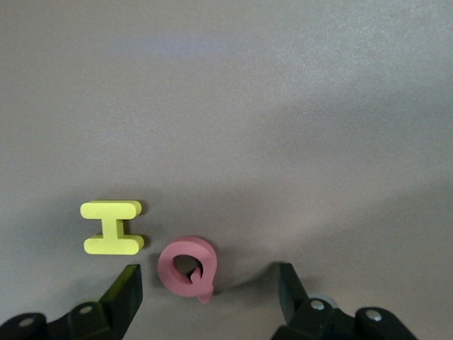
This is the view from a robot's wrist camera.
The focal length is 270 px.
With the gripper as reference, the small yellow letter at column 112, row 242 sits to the left.
